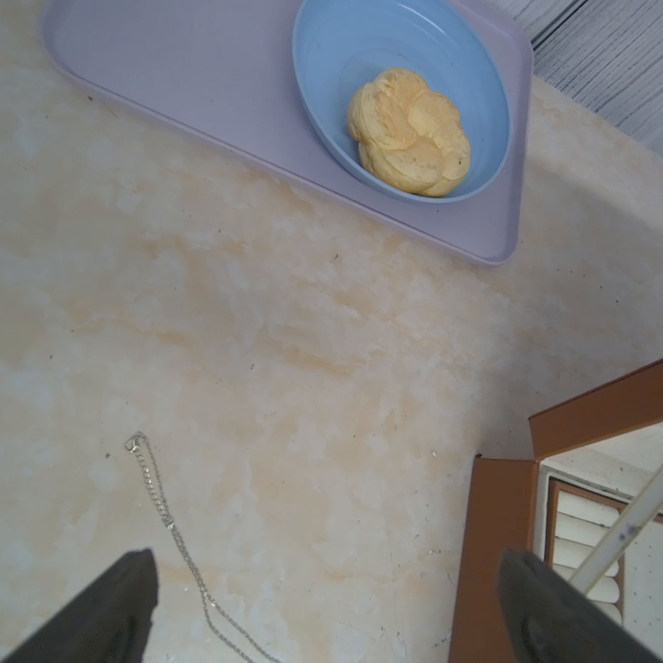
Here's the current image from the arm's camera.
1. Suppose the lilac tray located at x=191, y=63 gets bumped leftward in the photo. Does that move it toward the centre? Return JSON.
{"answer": "no"}
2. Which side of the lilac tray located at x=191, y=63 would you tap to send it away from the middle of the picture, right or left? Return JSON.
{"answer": "right"}
